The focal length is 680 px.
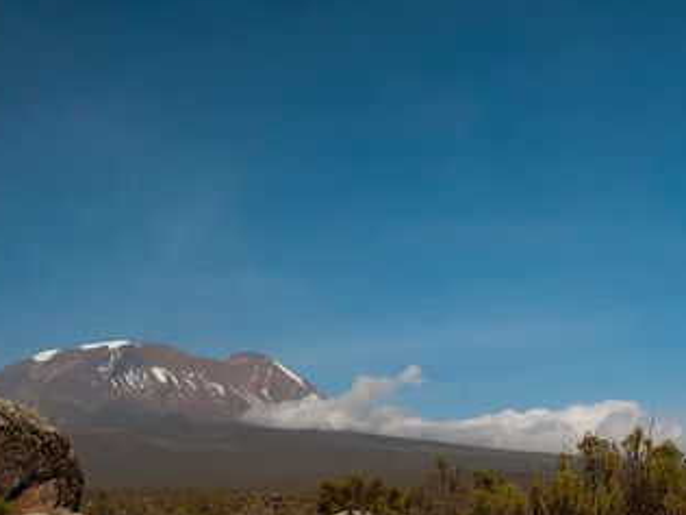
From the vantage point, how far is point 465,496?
41.9 ft

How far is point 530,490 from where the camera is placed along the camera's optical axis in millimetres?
7975

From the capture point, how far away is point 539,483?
7.74 meters

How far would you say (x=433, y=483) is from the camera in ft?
47.4

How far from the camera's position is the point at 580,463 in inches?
335

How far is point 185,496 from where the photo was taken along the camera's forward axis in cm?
3093

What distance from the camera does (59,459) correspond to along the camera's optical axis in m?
15.2

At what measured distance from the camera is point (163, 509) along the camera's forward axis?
21.8m

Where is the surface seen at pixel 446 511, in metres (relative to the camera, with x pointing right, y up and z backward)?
(1.83, -4.62, -12.05)

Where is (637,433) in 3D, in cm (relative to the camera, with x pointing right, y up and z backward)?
(364, -224, -863)

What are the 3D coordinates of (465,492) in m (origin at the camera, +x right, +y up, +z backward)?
(2.43, -4.77, -13.52)

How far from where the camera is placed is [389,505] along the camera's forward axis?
568 inches
